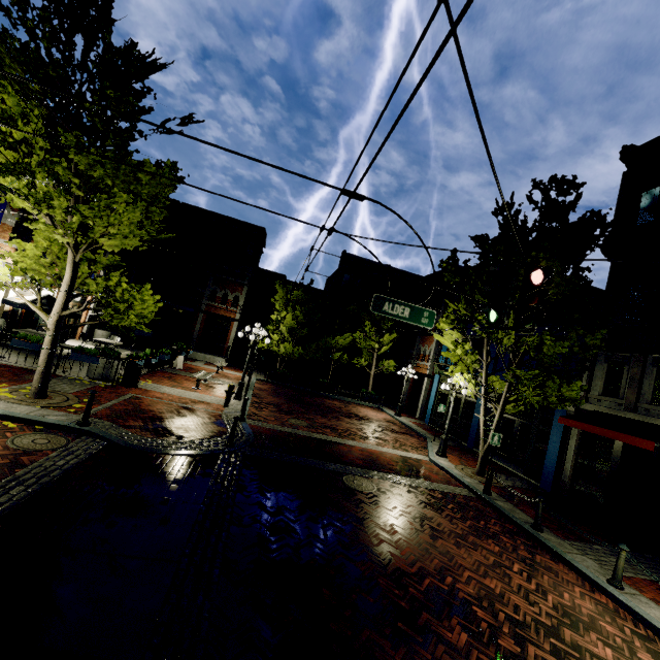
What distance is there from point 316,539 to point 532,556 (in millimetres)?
5262

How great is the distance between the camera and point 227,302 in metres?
27.9

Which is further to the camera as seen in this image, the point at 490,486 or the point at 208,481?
the point at 490,486

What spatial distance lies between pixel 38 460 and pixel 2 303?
37.8 feet

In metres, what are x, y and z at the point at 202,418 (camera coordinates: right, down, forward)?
(-4.31, 2.99, 11.18)

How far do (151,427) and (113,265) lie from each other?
5.20m

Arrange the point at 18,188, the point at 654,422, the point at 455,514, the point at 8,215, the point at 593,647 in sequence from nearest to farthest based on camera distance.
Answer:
1. the point at 593,647
2. the point at 18,188
3. the point at 455,514
4. the point at 654,422
5. the point at 8,215

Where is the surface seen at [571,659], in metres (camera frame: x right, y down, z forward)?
(3.42, 4.66, 4.66)

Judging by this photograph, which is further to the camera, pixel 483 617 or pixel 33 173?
pixel 33 173

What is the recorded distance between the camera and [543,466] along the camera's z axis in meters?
13.5

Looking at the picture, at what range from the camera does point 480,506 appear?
32.2ft

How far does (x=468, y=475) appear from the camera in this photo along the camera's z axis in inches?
484

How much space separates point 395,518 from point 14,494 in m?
7.13

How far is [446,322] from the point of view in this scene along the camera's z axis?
13.7m

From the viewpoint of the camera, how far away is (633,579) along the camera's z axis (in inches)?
291

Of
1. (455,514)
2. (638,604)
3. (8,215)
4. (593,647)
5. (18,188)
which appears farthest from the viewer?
(8,215)

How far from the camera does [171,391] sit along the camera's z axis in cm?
1370

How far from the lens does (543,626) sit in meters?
5.21

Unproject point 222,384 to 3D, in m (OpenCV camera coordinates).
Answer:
(-6.01, 3.02, 18.41)

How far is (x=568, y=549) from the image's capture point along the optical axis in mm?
8031

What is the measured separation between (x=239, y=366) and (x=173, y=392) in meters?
15.3

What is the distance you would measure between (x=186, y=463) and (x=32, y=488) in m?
2.81
